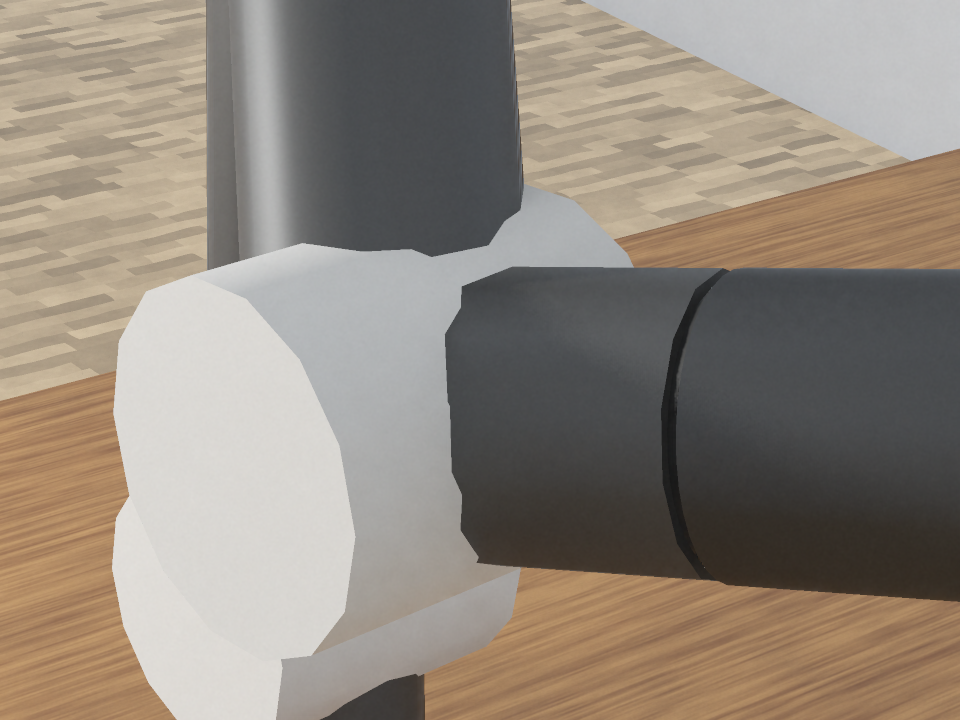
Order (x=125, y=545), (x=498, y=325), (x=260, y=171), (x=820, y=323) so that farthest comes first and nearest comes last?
(x=125, y=545) > (x=260, y=171) > (x=498, y=325) > (x=820, y=323)

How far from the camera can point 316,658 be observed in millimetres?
634

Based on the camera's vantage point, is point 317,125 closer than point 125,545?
Yes

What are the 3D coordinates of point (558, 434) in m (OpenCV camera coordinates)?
(0.014, 0.013, 0.443)

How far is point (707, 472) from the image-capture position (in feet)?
1.411

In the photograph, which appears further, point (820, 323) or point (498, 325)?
point (498, 325)

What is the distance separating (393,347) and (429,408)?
13mm

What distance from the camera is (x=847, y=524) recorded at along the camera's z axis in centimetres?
42.1

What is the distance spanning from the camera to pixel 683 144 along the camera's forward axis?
12.346 feet

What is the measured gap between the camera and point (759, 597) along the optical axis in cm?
96.0

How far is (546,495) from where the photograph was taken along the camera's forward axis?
44.8 centimetres

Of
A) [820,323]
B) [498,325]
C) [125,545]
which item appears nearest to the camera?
[820,323]

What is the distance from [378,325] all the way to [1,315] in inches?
107.52

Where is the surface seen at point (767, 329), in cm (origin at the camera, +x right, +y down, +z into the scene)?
(4.9, -0.5, 43.0)

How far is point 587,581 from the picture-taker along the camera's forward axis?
0.973 m

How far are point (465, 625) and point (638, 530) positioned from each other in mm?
234

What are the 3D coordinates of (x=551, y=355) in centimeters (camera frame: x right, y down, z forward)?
(1.3, -0.1, 44.7)

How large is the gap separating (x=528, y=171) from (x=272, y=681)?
3037 millimetres

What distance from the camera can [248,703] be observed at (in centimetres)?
64.3

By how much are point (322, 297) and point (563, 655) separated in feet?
1.587

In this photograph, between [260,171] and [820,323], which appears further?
[260,171]

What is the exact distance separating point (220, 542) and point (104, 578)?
0.512 metres

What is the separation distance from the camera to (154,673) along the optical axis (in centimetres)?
67.6
